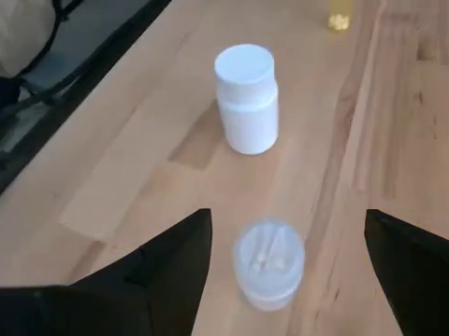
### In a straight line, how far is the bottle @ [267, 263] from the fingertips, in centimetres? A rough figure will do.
3

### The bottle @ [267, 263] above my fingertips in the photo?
no

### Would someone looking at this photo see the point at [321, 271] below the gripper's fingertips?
yes

